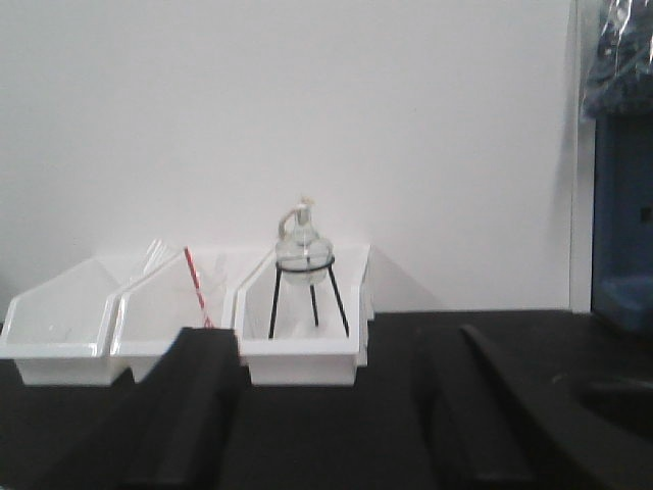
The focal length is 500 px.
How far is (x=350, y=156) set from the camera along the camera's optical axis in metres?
0.762

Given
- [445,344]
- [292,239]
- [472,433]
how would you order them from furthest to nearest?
[292,239] > [445,344] > [472,433]

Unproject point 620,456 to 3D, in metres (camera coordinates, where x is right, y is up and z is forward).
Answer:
(0.038, -0.029, 0.066)

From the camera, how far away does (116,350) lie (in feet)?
2.073

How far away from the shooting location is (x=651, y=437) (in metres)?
0.489

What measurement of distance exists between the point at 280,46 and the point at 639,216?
55.3cm

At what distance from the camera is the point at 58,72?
2.611ft

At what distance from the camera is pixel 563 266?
756 millimetres

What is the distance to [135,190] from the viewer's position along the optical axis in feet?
2.724

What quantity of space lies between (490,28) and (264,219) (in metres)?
0.429

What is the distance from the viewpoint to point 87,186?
841mm

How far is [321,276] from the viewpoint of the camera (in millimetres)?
659

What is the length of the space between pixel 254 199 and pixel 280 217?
1.97 inches

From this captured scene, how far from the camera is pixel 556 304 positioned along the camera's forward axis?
77.1 centimetres

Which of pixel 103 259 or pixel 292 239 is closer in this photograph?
pixel 292 239

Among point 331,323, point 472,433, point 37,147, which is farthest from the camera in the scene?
point 37,147

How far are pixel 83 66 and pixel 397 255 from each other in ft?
1.866

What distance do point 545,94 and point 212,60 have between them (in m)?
0.477

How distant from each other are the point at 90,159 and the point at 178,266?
0.761ft

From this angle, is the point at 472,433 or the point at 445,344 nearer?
the point at 472,433

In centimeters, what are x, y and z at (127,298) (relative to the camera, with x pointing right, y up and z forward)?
(-26.1, -9.1, 66.7)

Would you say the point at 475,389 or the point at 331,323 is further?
the point at 331,323

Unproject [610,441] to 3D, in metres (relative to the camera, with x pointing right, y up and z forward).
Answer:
(0.039, -0.029, 0.070)
